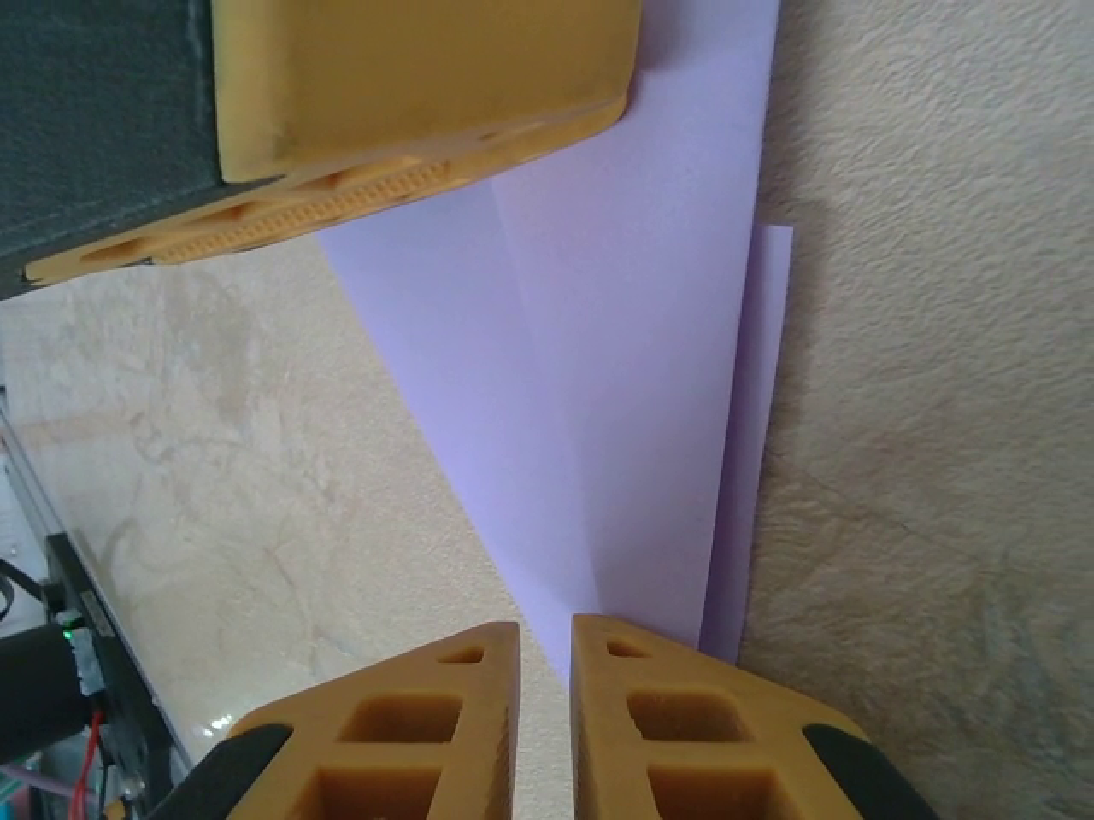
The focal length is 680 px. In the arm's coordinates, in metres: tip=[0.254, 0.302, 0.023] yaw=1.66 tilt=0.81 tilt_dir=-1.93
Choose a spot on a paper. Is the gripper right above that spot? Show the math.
Paper: pixel (549, 308)
Spot straight below the gripper: (605, 618)
Offset right in the image ≈ -0.009 m
Offset up in the image ≈ 0.047 m
Image right, in the arm's axes = (cos(yaw), sin(yaw)) = (cos(1.66), sin(1.66)) = (-0.089, 0.996)
Image up, in the arm's axes = (-sin(yaw), cos(yaw)) = (-0.996, -0.089)
Move = offset right · image right + offset up · image up = -0.009 · (-0.089, 0.996) + 0.047 · (-0.996, -0.089) = (-0.046, -0.013) m
Goal = tip + move = (0.254, 0.302) + (-0.046, -0.013) = (0.208, 0.289) m
Distance to move = √((-0.046)² + (-0.013)²) = 0.048 m
Lined up (within 0.02 m)? 0.048 ≥ 0.02, so no
